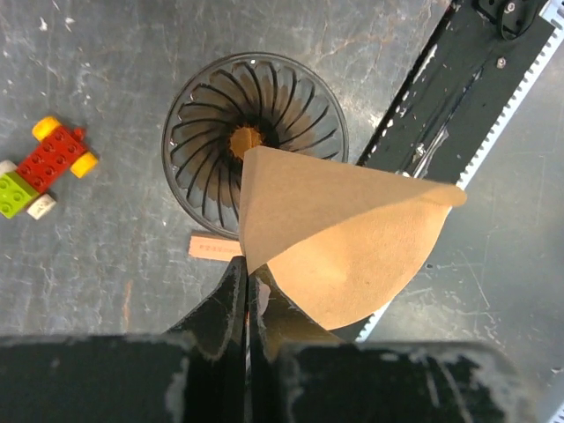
The spot at (252, 32) from the spot at (133, 77), distance?
[A] 13.0 cm
[B] 7.7 cm
A
If I'm looking through this camera, how far away is the spot at (512, 210)?
[A] 49.3 cm
[B] 98.4 cm
A
The spot at (71, 115) and the spot at (274, 241): which of them is farther from the lens?
[A] the spot at (274, 241)
[B] the spot at (71, 115)
B
What is the distance between the camera and the spot at (133, 77)?
[A] 37.6 cm
[B] 25.2 cm
A
The spot at (483, 131): less than 70 cm from camera?
[A] No
[B] Yes
B
Is the spot at (109, 43) less than 20 cm away from where the picture was taken?
[A] Yes
[B] No
B
Say the depth of the spot at (252, 32).
[A] 38.9 cm
[B] 21.8 cm
A
Measure the spot at (512, 210) to the spot at (483, 131), straight line.
[A] 3.5 cm
[B] 11.0 cm
[C] 6.2 cm
B
